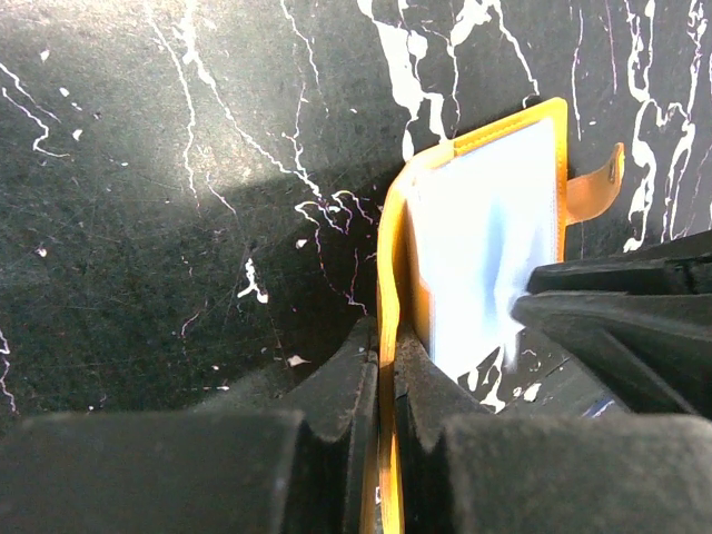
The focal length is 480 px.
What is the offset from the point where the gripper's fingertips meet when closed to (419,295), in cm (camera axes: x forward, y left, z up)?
(1.2, -1.2, 1.0)

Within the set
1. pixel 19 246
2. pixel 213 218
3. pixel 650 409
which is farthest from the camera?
pixel 650 409

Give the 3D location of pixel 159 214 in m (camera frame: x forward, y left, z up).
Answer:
(0.131, 0.051, 0.014)

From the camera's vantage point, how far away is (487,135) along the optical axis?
177 mm

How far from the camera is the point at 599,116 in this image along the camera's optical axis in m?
0.214

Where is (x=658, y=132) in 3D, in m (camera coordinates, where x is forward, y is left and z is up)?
(0.246, -0.163, 0.072)

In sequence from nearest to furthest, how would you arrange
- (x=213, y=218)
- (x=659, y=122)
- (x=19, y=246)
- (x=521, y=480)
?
(x=521, y=480) → (x=19, y=246) → (x=213, y=218) → (x=659, y=122)

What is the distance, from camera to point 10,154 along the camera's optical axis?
11.1 centimetres

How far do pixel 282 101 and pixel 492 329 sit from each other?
0.406ft

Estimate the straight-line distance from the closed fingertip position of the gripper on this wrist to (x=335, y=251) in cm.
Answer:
3.2

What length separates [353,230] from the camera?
0.540ft

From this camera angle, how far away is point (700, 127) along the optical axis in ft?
0.881

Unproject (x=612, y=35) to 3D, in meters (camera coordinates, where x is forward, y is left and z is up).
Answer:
(0.201, -0.112, 0.101)

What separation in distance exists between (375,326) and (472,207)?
0.065m

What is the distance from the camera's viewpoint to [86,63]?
11.2 centimetres

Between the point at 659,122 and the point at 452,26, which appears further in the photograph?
the point at 659,122

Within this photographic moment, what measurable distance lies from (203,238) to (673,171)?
26.8cm

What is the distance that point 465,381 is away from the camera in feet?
0.737

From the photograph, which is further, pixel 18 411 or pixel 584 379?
pixel 584 379

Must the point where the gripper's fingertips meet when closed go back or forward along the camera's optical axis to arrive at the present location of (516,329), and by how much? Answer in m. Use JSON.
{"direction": "forward", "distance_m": 0.066}

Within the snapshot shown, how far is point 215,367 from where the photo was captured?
15.4cm

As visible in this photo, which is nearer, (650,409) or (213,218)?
(213,218)

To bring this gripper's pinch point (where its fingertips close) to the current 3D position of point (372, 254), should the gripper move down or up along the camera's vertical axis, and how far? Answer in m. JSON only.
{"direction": "up", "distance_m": 0.024}

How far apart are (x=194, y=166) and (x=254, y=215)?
0.072 feet

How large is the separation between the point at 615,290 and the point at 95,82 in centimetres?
17.0

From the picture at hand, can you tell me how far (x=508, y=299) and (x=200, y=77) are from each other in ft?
0.463

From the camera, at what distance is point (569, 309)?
16.3 centimetres
